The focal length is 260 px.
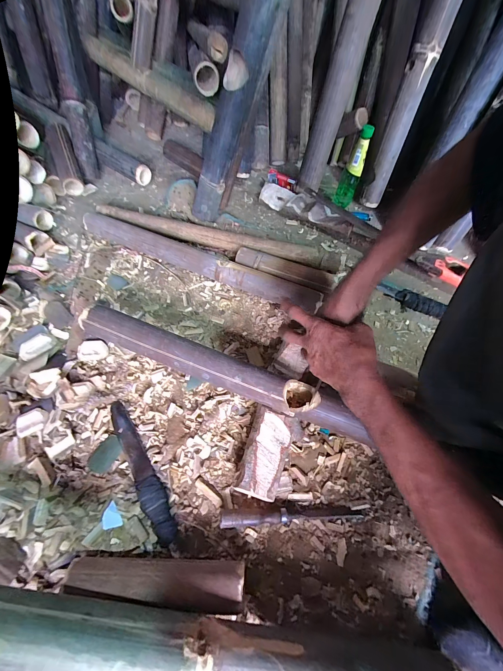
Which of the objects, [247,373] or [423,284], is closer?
[247,373]

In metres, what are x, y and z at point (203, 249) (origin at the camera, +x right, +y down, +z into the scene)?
(-0.134, -0.239, 0.737)

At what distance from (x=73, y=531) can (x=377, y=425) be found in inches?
19.66

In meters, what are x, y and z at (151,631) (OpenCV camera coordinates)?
(-0.117, 0.344, 0.308)

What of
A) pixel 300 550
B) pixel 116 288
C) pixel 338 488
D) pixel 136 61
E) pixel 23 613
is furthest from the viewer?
pixel 136 61

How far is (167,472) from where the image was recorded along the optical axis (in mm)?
466

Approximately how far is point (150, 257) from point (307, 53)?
0.851 meters

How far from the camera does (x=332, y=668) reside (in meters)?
0.314

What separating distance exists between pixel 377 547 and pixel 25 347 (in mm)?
757

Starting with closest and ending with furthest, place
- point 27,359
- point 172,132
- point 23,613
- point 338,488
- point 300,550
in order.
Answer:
point 23,613, point 300,550, point 338,488, point 27,359, point 172,132

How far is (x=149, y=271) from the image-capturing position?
68.6 cm

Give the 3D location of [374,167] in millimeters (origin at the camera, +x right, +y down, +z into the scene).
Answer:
(354, -482, 758)

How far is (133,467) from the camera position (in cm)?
45.5

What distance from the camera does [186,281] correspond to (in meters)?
0.678

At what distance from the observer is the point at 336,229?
0.756 metres

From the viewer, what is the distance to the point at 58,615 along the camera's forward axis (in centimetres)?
30.1

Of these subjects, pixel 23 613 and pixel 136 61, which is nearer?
pixel 23 613

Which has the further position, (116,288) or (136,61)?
(136,61)

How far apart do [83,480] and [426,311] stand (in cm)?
80.8

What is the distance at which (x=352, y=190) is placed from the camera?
818mm

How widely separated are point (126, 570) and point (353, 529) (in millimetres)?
353

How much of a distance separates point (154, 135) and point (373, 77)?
753 millimetres

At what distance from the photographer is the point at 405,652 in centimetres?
35.1
